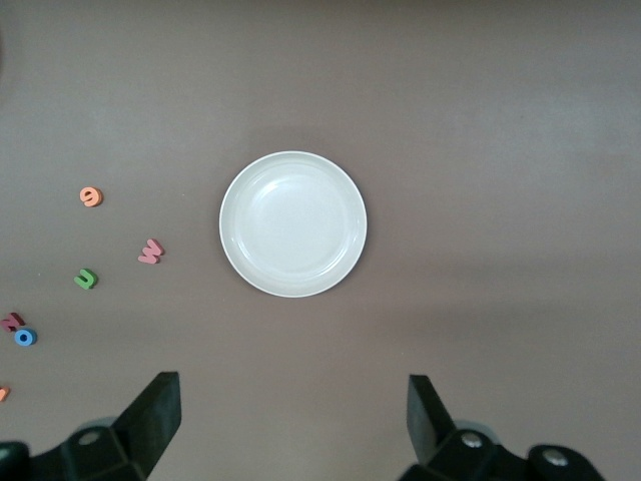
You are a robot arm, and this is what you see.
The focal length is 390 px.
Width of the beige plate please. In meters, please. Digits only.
0.198

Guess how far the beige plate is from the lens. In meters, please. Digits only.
0.542

